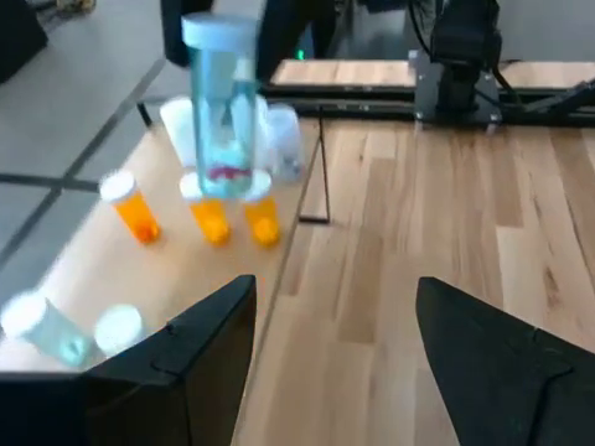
What lateral correction lines the TCP up with the orange bottle seen at (x=119, y=190) (centimetres)? Tell me briefly. -> I'd say 15.2 centimeters left.
In gripper-forward terms, how far away is the orange bottle seen at (x=119, y=190) from the tips (centimetres)? Tell me briefly. -> Around 19.4 centimeters to go.
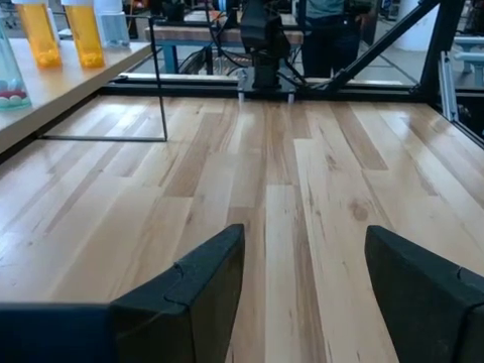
What lateral correction lines the TCP up with the bottle seen at (x=33, y=25) (centimetres)? Tell me briefly. -> I'd say 23.8 centimeters left.
In gripper-forward terms, how far away is the bottle seen at (x=33, y=25) from the tips (centimetres)? Tell me briefly. -> Around 23.0 centimeters to go.
